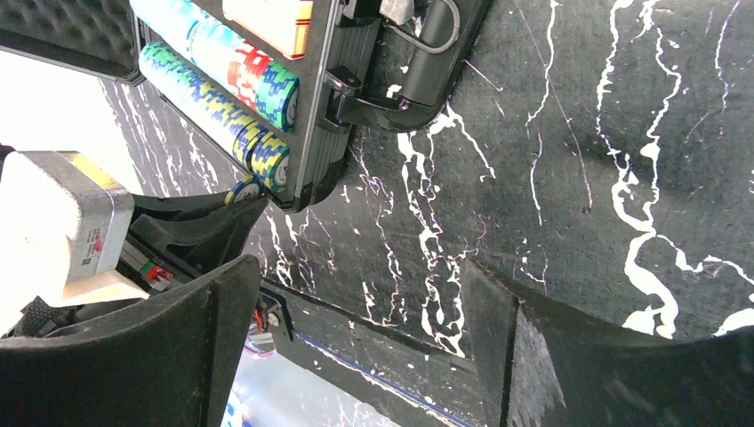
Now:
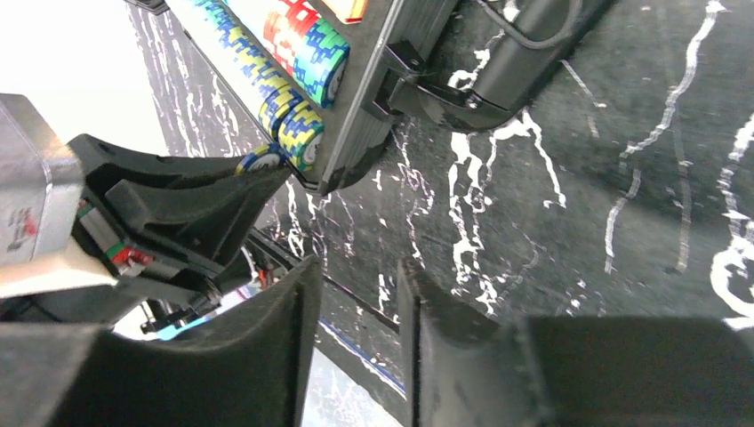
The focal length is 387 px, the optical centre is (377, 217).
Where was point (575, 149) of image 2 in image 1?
[492, 128]
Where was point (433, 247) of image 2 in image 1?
[402, 243]
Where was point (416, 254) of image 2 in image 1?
[390, 254]
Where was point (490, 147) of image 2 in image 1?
[429, 142]
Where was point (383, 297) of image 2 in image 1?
[369, 303]
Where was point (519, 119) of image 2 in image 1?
[445, 114]
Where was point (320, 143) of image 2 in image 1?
[288, 165]
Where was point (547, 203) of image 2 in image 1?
[482, 178]
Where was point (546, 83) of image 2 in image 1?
[457, 80]
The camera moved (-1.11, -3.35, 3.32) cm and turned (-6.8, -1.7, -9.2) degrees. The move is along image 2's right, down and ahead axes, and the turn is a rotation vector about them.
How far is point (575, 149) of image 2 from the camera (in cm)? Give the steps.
In image 1: (492, 128)
Lens distortion: small
With the camera's turn undone = (492, 128) rotated by (6.8, 1.7, 9.2) degrees = (526, 99)
Disparity in y = 99 - 149 = -50 px
Pixels from centre = 99 - 217 = -118 px
Depth = (focal length * move down - pixels from centre * move ahead) / disparity = (387 * (-3.35) - (-118) * 3.32) / (-50) = (-1296.45 - (-391.76)) / (-50) = -904.69 / (-50) = 18.1 cm
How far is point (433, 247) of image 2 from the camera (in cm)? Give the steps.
In image 1: (402, 243)
Lens distortion: small
With the camera's turn undone = (402, 243) rotated by (6.8, 1.7, 9.2) degrees = (413, 202)
Disparity in y = 202 - 247 = -45 px
Pixels from centre = 202 - 217 = -15 px
Depth = (focal length * move down - pixels from centre * move ahead) / disparity = (387 * (-3.35) - (-15) * 3.32) / (-45) = (-1296.45 - (-49.8)) / (-45) = -1246.65 / (-45) = 27.7 cm
